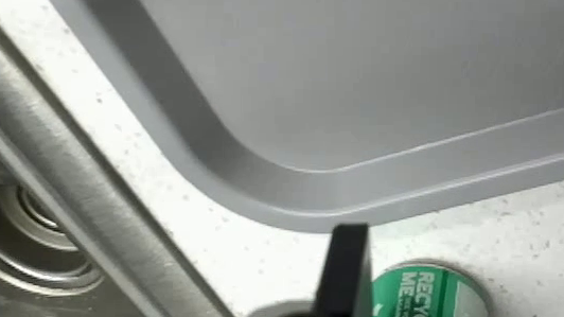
How far back from the lens is pixel [22, 129]? (in centimeters) No need to be exact.
=> 34 centimeters
What distance separates pixel [418, 139] from the camera? (in centimeters) No need to be exact.
=> 29 centimeters
Can you tell if pixel [427, 216] is closer to the camera than pixel [34, 253]? Return a boolean.
=> True
which of pixel [280, 66] and pixel [141, 271] does the camera see from farther away
=> Pixel [141, 271]
Pixel [6, 105] is how far from the camera? (in centimeters) No need to be exact.
=> 34 centimeters
